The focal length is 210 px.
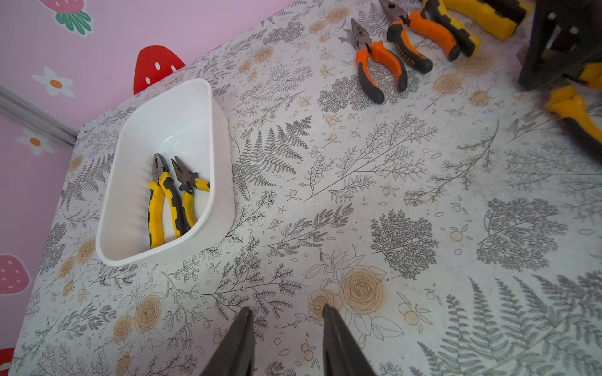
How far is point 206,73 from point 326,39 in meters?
0.248

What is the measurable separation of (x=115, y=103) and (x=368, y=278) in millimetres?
668

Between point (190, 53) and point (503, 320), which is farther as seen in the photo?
point (190, 53)

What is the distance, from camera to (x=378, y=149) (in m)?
0.241

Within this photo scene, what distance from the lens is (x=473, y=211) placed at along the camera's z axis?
7.40 inches

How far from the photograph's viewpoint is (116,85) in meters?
0.491

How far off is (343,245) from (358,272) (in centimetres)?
2.7

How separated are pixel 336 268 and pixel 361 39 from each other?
29.7 cm

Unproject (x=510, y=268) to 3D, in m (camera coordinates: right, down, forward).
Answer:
(0.171, 0.054, 0.165)

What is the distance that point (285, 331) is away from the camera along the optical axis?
0.202m

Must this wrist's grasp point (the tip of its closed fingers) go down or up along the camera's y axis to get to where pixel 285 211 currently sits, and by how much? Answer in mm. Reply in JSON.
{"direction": "up", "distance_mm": 31}

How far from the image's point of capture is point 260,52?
0.393m

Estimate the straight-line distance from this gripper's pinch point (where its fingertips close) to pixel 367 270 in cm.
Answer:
12.5

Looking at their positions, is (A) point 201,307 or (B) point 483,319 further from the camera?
(A) point 201,307

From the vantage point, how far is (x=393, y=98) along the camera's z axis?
10.20 inches

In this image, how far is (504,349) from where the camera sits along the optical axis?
0.493 feet

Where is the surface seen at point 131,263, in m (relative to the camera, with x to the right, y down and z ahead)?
(-0.165, 0.064, 0.213)

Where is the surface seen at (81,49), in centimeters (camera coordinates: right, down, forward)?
(-43.0, -27.8, 42.7)

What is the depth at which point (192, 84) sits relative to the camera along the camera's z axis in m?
0.306

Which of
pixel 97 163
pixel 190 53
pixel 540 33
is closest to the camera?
pixel 540 33

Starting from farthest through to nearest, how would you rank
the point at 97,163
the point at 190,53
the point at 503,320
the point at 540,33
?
the point at 190,53 → the point at 97,163 → the point at 540,33 → the point at 503,320

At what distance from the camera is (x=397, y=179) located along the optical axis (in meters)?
0.221

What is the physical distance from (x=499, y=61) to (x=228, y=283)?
1.247 ft

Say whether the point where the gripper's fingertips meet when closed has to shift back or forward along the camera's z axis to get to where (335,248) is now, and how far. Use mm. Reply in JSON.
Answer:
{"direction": "forward", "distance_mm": 121}

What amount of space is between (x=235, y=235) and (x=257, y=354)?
0.389 ft

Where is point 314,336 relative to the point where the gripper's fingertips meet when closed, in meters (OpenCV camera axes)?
(0.019, 0.070, 0.097)
